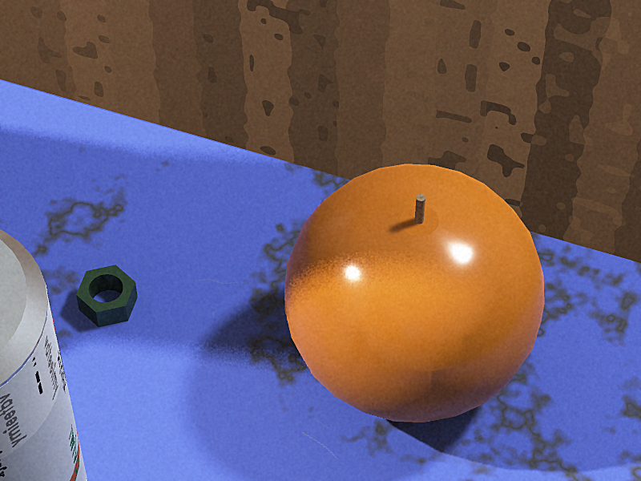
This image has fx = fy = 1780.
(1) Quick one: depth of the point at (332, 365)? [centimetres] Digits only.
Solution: 49.3
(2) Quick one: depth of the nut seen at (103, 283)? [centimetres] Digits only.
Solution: 55.4
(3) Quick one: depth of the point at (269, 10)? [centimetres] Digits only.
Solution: 102.1
